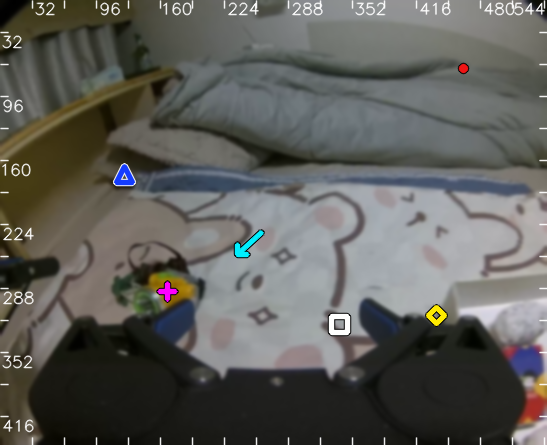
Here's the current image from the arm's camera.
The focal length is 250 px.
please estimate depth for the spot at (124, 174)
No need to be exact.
~0.61m
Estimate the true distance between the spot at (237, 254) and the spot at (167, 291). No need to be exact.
~0.12m
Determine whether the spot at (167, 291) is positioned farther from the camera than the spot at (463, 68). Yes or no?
no
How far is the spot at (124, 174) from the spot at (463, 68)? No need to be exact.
~1.21m
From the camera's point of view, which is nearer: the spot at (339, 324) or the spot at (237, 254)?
the spot at (339, 324)
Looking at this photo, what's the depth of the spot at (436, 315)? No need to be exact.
~0.24m
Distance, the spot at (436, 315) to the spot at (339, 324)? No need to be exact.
~0.12m
